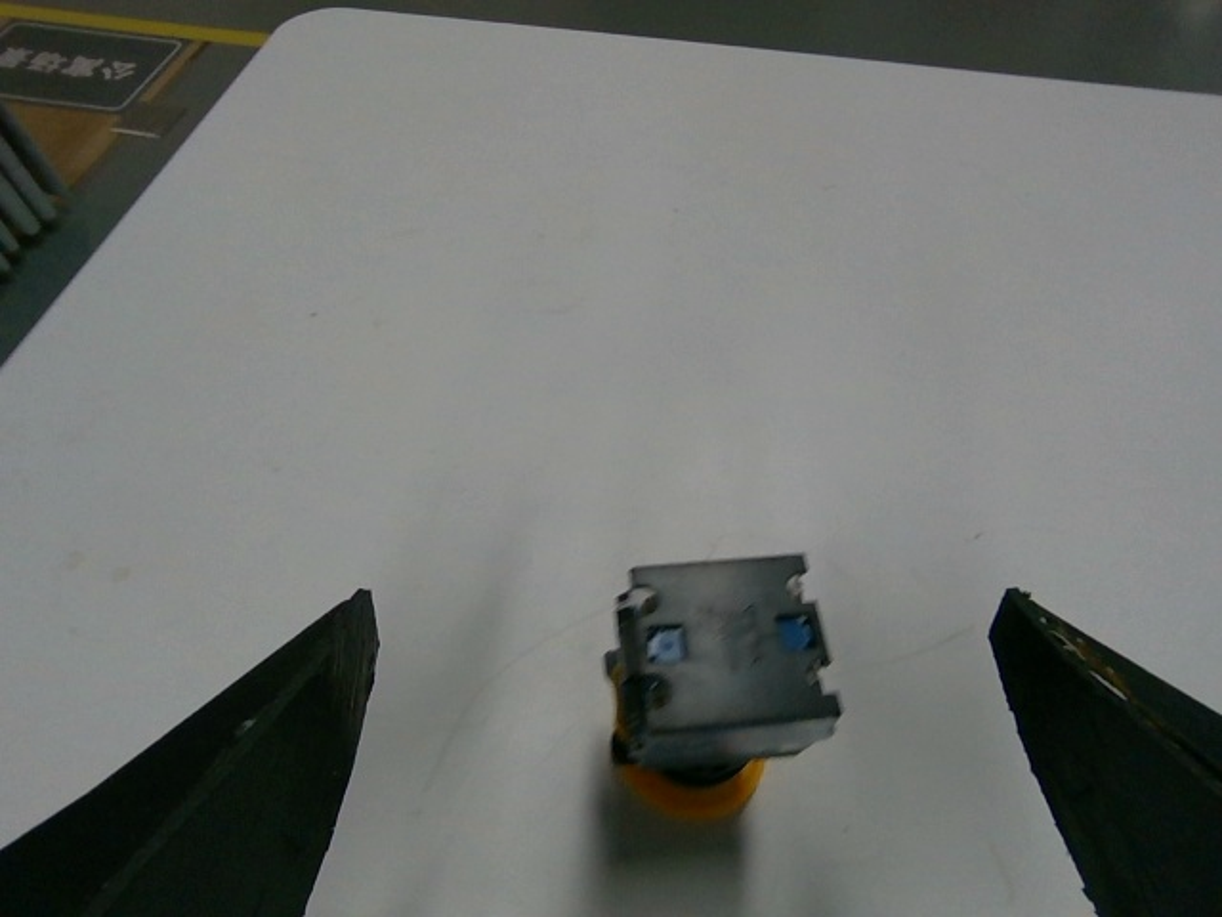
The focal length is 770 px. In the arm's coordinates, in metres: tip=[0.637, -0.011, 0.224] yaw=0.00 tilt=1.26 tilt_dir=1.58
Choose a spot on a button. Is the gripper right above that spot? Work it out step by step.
Button: pixel (726, 677)
Where the gripper would land: (677, 669)
Gap right in the picture ≈ 0.007 m
Gap up in the picture ≈ -0.001 m
Picture right, in the arm's axes = (cos(yaw), sin(yaw)) = (cos(0.00), sin(0.00)) = (1.000, 0.000)
Picture up, in the arm's axes = (-sin(yaw), cos(yaw)) = (0.000, 1.000)
Move = gap right * picture right + gap up * picture up = 0.007 * (1.000, 0.000) + (-0.001) * (0.000, 1.000) = (0.007, -0.001) m
Target = tip + move = (0.637, -0.011) + (0.007, -0.001) = (0.644, -0.012) m
Distance to move = sqrt(0.007^2 + (-0.001)^2) = 0.007 m
Lined up (within 0.02 m)? 0.007 < 0.02, so yes
